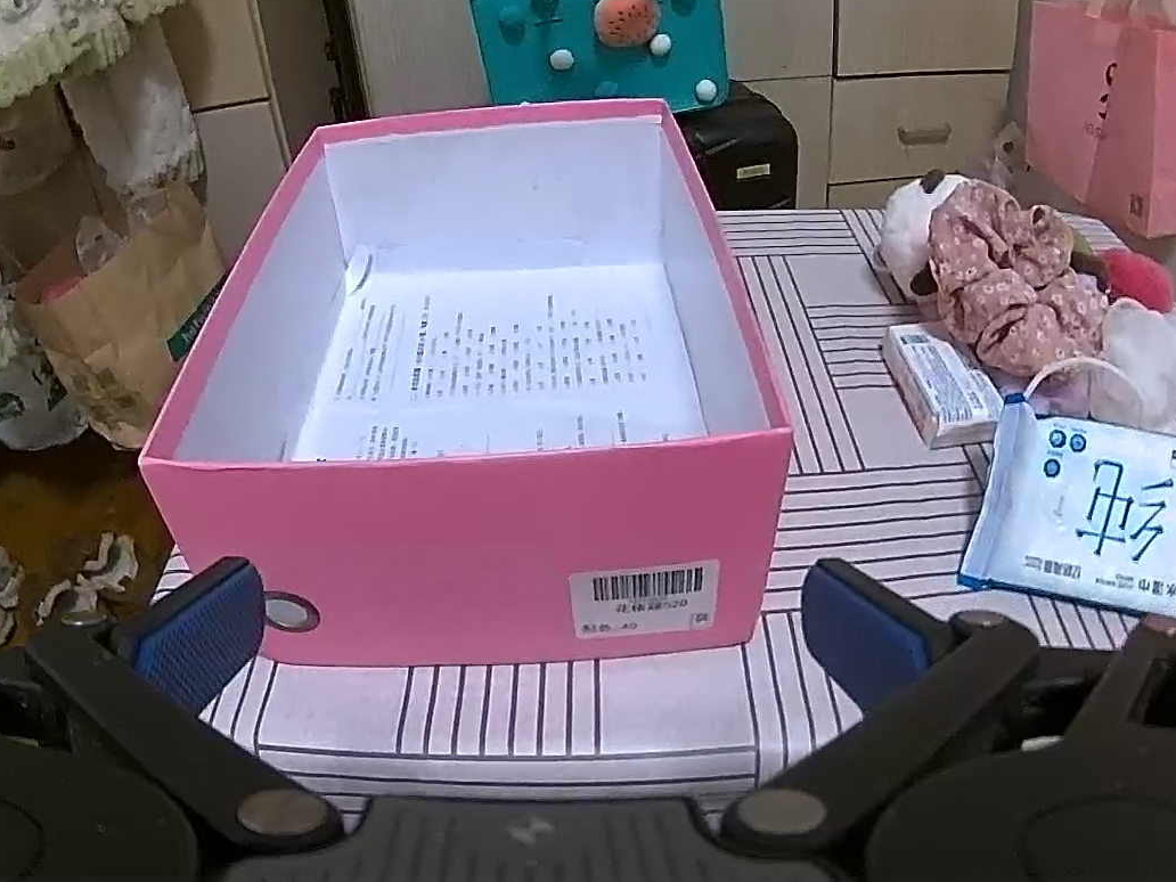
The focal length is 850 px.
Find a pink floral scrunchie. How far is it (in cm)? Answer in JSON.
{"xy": [1020, 286], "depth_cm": 34.9}
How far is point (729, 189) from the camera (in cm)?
101.8
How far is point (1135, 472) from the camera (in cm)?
27.8
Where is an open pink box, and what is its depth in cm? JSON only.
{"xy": [473, 531], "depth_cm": 25.2}
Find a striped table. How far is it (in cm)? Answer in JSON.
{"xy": [519, 702], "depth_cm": 28.6}
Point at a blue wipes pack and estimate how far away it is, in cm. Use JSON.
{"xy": [1105, 520], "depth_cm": 27.9}
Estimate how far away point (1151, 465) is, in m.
0.28
